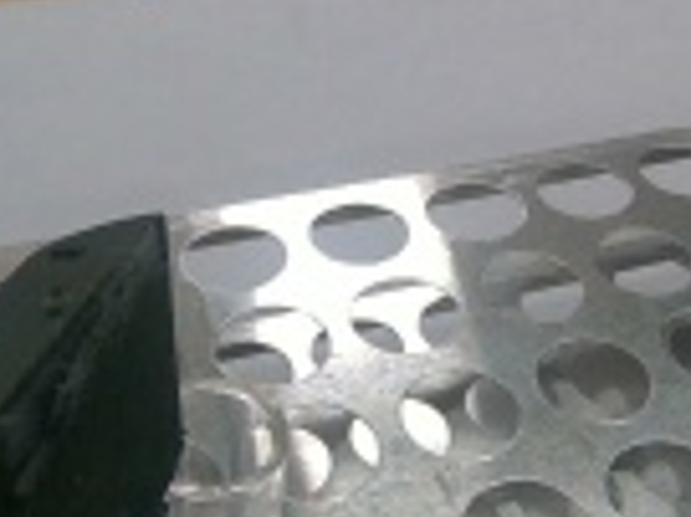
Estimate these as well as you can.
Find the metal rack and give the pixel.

(580,427)

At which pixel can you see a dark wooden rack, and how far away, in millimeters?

no dark wooden rack in view

